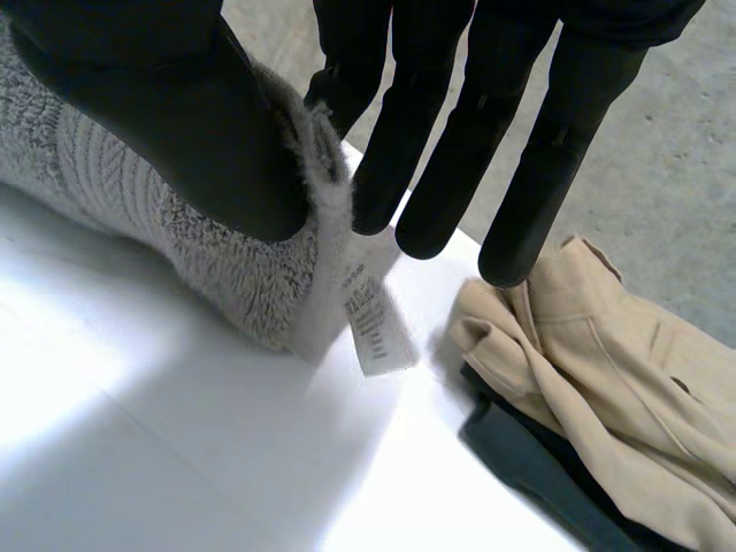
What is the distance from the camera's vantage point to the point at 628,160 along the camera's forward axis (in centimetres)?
56.3

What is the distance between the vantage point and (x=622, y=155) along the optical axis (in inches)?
22.19

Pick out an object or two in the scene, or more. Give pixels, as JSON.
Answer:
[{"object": "towel", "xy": [217, 252]}, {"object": "white label", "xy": [375, 317]}, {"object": "dark garment", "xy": [541, 460]}]
